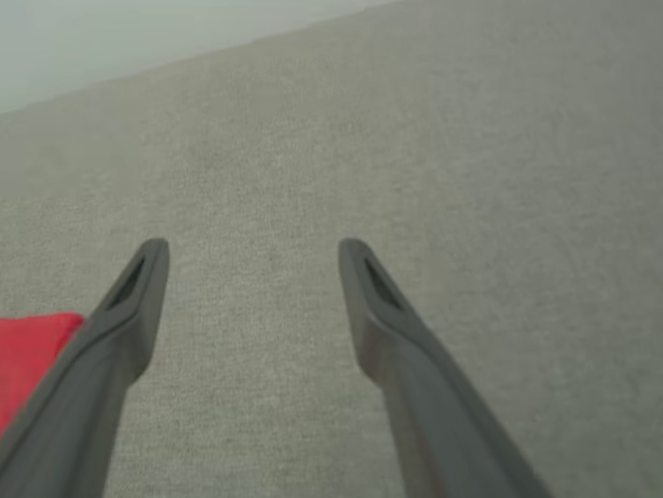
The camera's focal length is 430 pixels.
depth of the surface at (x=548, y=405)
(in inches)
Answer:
7.4
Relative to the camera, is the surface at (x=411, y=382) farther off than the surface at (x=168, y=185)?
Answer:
nope
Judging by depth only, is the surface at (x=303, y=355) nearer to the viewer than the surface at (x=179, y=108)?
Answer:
yep
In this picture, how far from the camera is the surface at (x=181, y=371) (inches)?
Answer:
8.2
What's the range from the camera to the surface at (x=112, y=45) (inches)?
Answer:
21.6
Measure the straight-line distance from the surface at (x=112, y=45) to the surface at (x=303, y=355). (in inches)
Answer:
22.2
